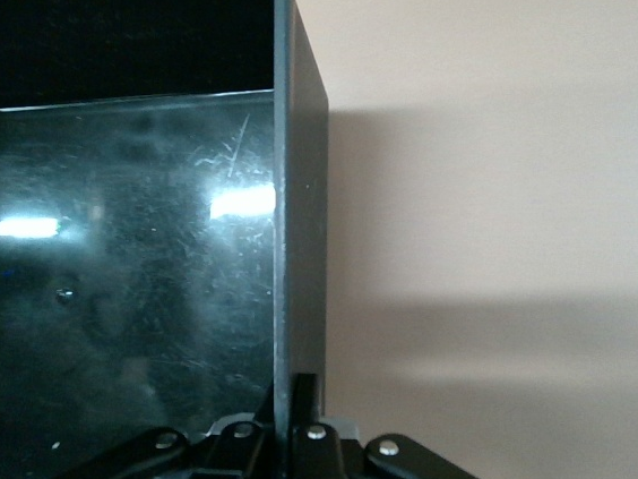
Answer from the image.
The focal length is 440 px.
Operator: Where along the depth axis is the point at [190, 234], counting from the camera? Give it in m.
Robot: ~0.248 meters
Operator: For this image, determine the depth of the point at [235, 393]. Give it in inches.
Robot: ~9.6 inches
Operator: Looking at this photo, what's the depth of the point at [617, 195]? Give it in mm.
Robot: ~238 millimeters
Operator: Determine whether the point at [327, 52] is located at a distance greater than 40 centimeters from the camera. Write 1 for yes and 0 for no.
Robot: 0
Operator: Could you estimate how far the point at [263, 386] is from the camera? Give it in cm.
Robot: ~24.0 centimeters
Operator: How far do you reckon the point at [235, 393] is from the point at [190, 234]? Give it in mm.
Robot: ~92 millimeters
